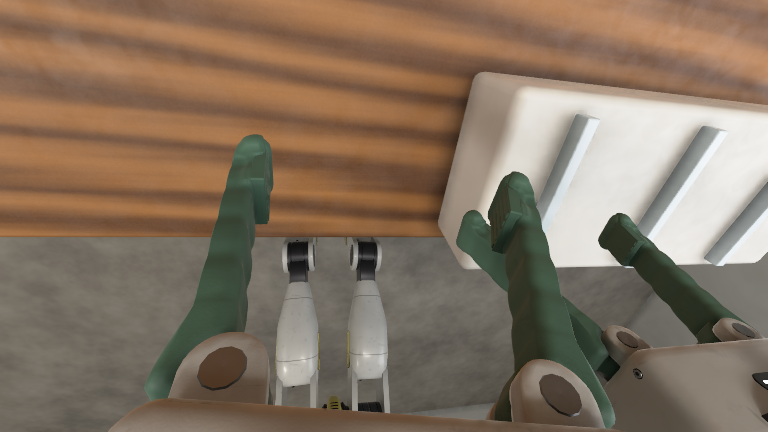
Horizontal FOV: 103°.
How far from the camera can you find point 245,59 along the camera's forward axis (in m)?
0.350

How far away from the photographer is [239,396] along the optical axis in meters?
0.061

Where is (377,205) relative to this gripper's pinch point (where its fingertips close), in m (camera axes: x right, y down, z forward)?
(-0.012, 0.005, 0.305)

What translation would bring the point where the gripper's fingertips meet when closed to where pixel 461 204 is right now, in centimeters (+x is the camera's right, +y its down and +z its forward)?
(10.4, 0.5, 24.5)

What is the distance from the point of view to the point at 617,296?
2208mm

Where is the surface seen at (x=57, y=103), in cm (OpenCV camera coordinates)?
(-36.4, -12.5, 34.3)

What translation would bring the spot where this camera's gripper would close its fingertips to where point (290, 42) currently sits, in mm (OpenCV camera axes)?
(-107, -175, 172)

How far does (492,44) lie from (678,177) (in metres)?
0.280

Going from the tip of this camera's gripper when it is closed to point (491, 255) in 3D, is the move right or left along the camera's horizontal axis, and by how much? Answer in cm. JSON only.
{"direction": "right", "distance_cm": 7.3}

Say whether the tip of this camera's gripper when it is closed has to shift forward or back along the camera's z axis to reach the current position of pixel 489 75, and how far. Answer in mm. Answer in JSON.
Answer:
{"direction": "forward", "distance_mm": 191}

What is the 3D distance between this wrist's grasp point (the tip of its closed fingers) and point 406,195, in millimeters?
306

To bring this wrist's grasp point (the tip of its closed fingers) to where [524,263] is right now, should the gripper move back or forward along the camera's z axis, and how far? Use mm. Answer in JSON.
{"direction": "back", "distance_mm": 57}

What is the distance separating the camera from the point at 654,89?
0.453m

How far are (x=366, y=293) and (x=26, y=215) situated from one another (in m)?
0.666

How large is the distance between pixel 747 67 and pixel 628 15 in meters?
0.242

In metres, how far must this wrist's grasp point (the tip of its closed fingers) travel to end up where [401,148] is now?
0.273

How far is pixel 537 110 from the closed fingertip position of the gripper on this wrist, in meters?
0.223

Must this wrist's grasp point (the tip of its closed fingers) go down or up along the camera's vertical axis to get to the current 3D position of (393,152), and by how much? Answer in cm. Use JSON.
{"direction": "up", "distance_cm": 6.9}

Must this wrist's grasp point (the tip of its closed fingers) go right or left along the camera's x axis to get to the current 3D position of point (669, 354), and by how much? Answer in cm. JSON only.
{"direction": "right", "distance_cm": 12.2}

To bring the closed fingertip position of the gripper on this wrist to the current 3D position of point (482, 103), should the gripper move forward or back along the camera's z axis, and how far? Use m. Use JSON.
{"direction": "forward", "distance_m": 0.194}
